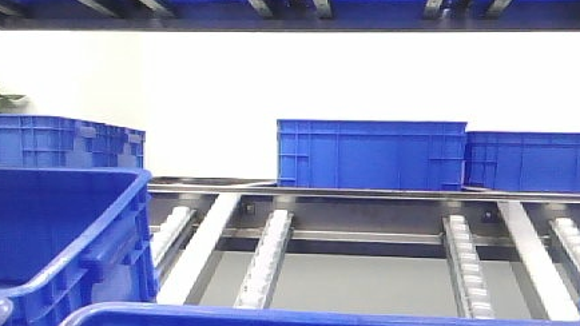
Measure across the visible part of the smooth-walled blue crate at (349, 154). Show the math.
True span ~ 39.3 cm
Edges: (278, 153), (462, 156)
Span in pixels = sqrt((462 - 278)**2 + (156 - 153)**2) = 184 px
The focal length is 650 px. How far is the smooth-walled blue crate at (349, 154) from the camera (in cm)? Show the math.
Depth = focal length * true span / span in pixels = 650 * 39.3 / 184 = 138.8 cm
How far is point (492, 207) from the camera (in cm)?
106.5
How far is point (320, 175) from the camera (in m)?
1.425
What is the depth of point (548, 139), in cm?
159.3
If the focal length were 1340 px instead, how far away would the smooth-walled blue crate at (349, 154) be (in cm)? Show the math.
Depth = focal length * true span / span in pixels = 1340 * 39.3 / 184 = 286.2 cm
